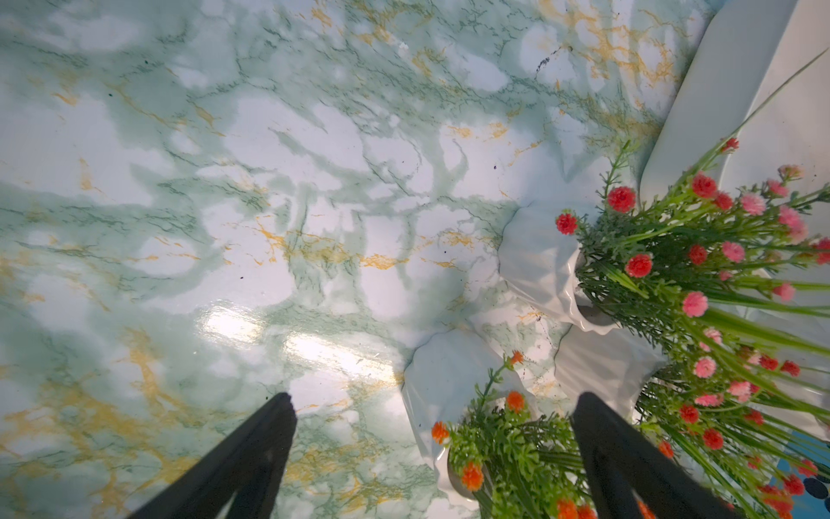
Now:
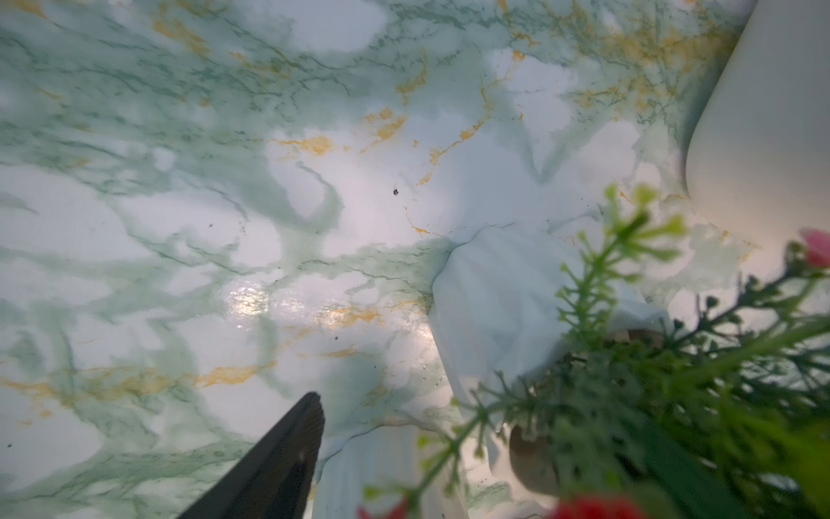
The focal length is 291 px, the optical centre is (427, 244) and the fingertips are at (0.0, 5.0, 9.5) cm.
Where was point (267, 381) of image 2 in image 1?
[399, 272]
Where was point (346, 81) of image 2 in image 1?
[485, 105]
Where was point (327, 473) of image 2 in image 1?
[416, 360]
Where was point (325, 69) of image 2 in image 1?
[477, 97]
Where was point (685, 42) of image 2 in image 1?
[637, 124]
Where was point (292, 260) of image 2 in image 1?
[435, 193]
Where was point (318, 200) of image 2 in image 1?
[457, 161]
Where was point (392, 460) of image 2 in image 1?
[463, 360]
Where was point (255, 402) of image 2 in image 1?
[388, 287]
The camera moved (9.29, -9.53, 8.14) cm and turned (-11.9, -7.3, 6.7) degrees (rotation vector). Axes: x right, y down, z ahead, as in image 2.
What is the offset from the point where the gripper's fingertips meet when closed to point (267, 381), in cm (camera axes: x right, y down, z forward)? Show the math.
Same point in image 1: (399, 272)
Lens distortion: small
Corrected for the turn = (399, 272) rotated by (11.9, 7.3, -6.7) degrees = (436, 212)
Disparity in x = 436 - 267 = 169 px
Pixels from centre = 436 - 427 = 9 px
Depth = (focal length · move right - pixels from centre · move ahead) / disparity = (291 · 9.29 - 9 · 8.14) / 169 = (2703.39 - 73.26) / 169 = 2630.13 / 169 = 15.6 cm
Right of the camera ≈ -8.6 cm
Down from the camera ≈ 6.9 cm
From the fingertips = (right, down, depth) - fingertips = (-8.6, 6.9, 15.6) - (0.0, 5.0, 9.5) = (-8.6, 1.9, 6.1) cm
Would closing now pinch that exact spot? no
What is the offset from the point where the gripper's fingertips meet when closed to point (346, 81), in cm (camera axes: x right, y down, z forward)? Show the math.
Same point in image 1: (485, 105)
Lens distortion: small
Corrected for the turn = (485, 105) rotated by (11.9, 7.3, -6.7) degrees = (512, 5)
Disparity in x = 512 - 346 = 166 px
Pixels from centre = 512 - 427 = 85 px
Depth = (focal length · move right - pixels from centre · move ahead) / disparity = (291 · 9.29 - 85 · 8.14) / 166 = (2703.39 - 691.9) / 166 = 2011.49 / 166 = 12.1 cm
Right of the camera ≈ -3.4 cm
Down from the camera ≈ -6.3 cm
From the fingertips = (right, down, depth) - fingertips = (-3.4, -6.3, 12.1) - (0.0, 5.0, 9.5) = (-3.4, -11.3, 2.6) cm
Would closing now pinch that exact spot? no
